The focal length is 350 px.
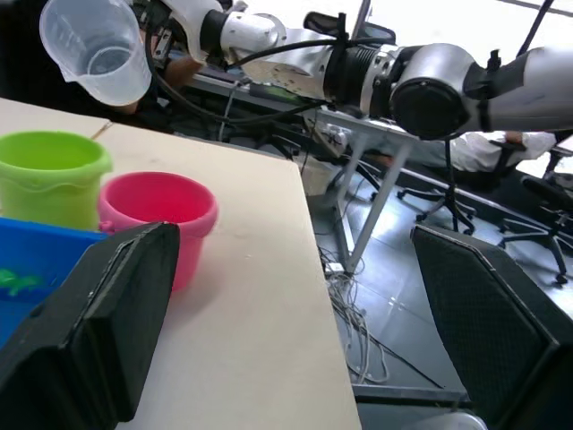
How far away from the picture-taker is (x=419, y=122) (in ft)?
1.027

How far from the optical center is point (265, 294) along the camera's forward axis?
1.262 ft

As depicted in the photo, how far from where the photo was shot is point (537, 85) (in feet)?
0.891

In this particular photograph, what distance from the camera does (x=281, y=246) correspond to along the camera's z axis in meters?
0.470

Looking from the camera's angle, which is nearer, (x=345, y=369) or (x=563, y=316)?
(x=563, y=316)

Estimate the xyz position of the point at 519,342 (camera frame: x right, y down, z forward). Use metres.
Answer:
(0.042, 0.022, 0.061)

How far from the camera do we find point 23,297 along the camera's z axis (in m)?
0.294

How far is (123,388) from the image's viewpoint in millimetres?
65

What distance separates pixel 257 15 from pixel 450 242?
1.106 feet

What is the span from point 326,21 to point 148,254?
1.213ft

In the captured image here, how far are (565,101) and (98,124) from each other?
720 millimetres

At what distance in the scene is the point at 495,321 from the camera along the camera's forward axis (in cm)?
6.7

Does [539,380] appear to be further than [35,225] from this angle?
No

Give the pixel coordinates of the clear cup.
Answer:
(98,49)

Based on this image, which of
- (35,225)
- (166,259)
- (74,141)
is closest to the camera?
(166,259)

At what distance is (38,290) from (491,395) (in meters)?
0.335

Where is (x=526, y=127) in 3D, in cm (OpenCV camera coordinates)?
(20.6, -7.4, 29.5)

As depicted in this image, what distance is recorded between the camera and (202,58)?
1.210ft
